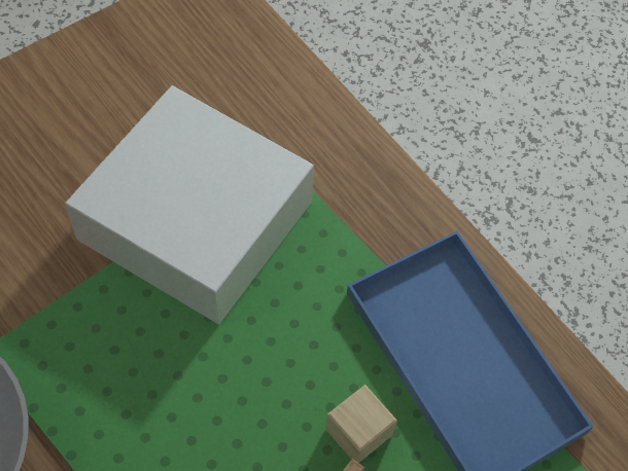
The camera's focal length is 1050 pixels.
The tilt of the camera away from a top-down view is 29°.
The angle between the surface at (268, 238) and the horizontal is 90°.
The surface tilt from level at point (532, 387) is 0°.
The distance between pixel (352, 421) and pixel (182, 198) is 192mm.
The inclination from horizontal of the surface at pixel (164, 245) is 0°.
